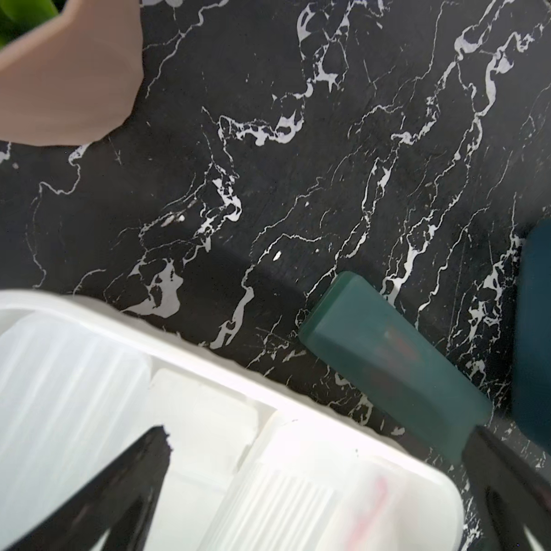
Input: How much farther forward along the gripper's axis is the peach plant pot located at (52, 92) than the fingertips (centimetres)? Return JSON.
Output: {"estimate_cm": 7.3}
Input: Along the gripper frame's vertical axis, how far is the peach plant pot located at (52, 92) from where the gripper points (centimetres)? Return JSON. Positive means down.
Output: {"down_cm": -9.1}
